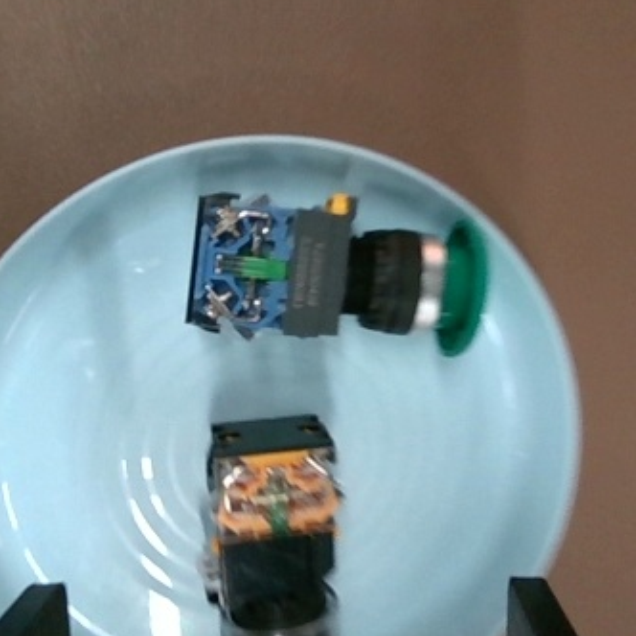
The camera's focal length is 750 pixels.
Tell me the distance from the viewpoint to the orange switch at (x=272, y=539). Reply in plain English.
I'd say 20.2 centimeters.

Find: distance between gripper tips and the blue-and-black switch at (x=330, y=274). Reply in plain English.
Around 7.8 centimeters to the blue-and-black switch at (x=330, y=274).

Please report the left/right offset of the orange switch at (x=272, y=539) from the gripper. Reply in plain English.
Approximately 0.8 centimeters left.

